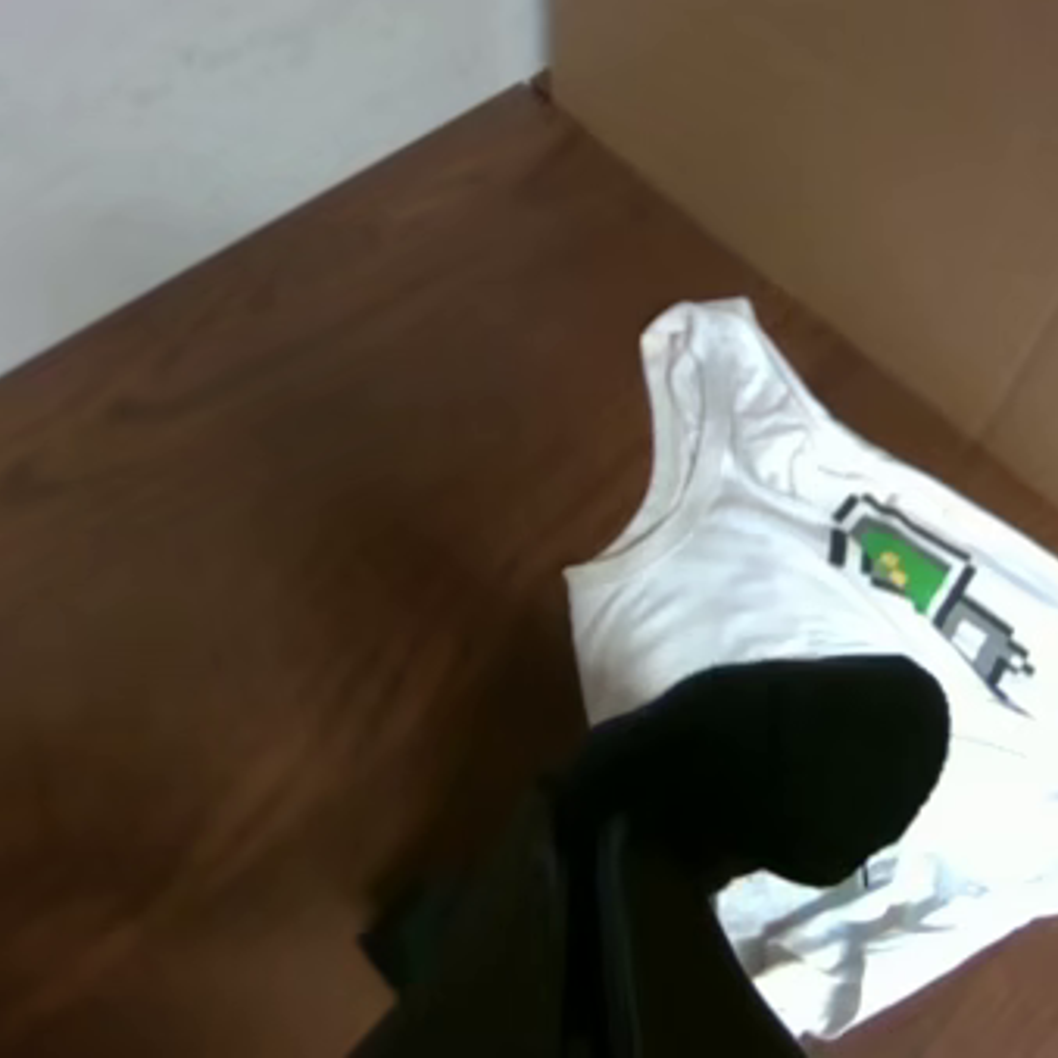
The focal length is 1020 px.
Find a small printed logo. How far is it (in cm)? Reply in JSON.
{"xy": [915, 563], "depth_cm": 57.3}
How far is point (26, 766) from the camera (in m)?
0.52
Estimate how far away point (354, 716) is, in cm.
53.5
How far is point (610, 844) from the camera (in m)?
0.08
